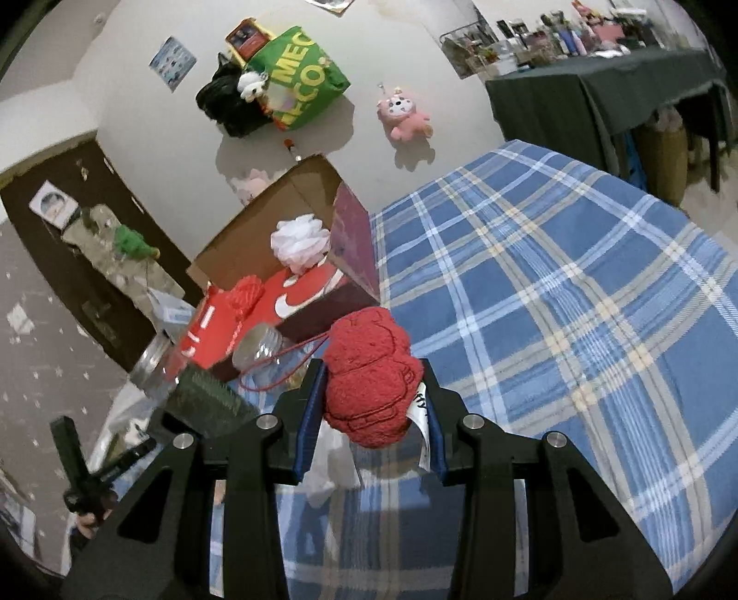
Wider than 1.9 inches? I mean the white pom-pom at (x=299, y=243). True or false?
True

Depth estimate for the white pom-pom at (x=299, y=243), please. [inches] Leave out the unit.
16.8

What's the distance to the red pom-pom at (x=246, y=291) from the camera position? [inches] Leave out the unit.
18.1

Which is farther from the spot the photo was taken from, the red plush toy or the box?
box

